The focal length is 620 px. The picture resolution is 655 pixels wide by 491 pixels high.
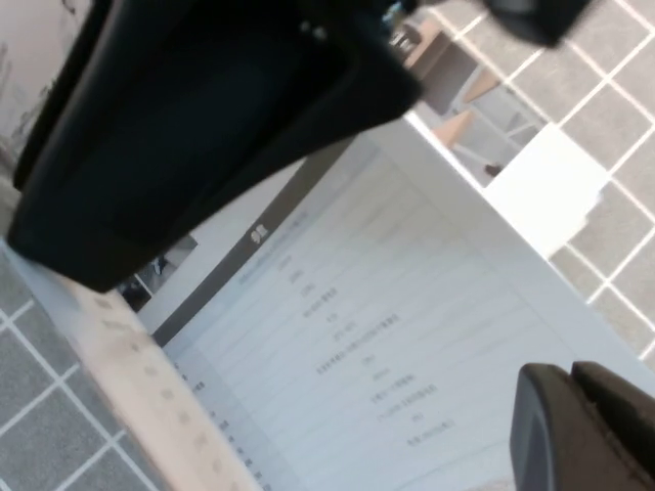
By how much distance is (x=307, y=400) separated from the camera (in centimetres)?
29.9

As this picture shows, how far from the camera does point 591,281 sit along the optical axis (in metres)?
0.370

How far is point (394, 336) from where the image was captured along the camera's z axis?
0.851ft

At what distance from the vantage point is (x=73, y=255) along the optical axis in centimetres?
13.7

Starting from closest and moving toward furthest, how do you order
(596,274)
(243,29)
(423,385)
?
1. (243,29)
2. (423,385)
3. (596,274)

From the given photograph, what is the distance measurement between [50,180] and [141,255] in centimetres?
2.6

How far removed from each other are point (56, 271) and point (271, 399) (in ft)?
0.612

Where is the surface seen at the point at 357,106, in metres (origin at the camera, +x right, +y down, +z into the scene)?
(0.007, -0.029, 0.124)

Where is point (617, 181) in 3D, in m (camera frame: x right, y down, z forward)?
(0.184, -0.045, 0.391)

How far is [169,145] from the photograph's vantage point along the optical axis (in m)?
0.125

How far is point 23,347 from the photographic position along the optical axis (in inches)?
12.86

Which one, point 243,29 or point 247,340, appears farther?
point 247,340

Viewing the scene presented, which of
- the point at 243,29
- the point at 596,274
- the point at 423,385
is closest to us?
the point at 243,29

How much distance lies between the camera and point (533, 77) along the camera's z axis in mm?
407

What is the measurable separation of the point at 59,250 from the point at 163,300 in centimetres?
19.1

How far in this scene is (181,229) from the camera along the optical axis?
139 mm

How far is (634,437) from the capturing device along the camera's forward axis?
88 mm

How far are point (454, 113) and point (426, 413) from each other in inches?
8.10

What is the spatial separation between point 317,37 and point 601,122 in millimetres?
339

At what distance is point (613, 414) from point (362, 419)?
199 millimetres

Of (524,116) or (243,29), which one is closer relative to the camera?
(243,29)

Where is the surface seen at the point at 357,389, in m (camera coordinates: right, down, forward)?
(0.016, 0.061, 0.280)

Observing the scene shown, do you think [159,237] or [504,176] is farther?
[504,176]
